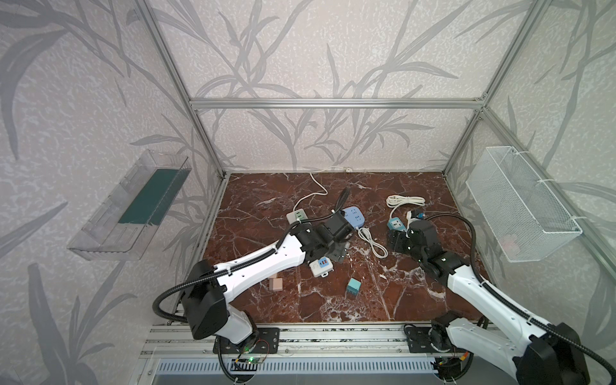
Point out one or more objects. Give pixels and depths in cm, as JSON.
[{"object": "coiled white teal-strip cable", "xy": [393, 201], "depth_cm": 109.9}, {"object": "white power strip cable", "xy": [314, 194], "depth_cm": 115.0}]
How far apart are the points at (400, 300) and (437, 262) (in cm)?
32.9
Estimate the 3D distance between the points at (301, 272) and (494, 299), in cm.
61.6
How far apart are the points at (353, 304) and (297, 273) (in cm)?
23.4
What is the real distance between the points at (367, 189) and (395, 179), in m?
0.167
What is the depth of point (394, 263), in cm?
93.2
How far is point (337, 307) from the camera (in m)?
0.827
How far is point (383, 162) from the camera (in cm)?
126.2
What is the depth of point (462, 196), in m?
1.181
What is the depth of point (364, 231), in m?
1.004
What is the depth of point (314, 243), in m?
0.540
